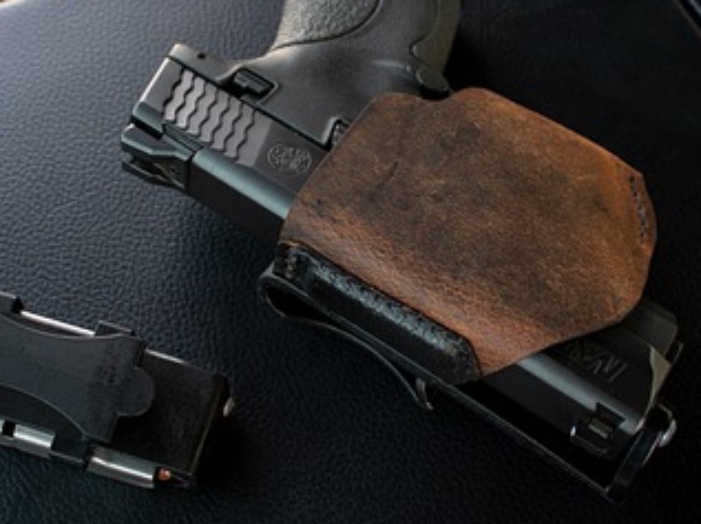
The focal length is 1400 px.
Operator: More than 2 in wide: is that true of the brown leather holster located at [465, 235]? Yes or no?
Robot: Yes
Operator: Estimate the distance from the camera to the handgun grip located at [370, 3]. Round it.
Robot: About 15 in.
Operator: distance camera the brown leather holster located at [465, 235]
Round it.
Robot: The brown leather holster located at [465, 235] sits about 13 in away.
